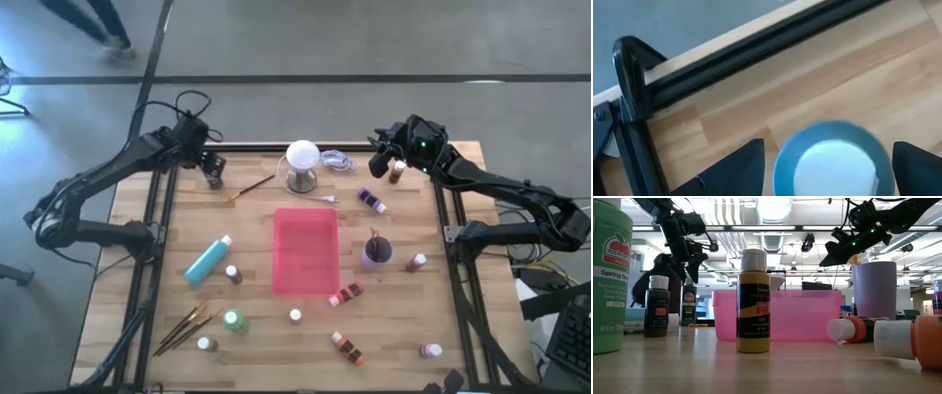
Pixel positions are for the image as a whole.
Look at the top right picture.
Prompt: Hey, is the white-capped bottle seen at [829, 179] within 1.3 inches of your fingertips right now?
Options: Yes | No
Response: Yes

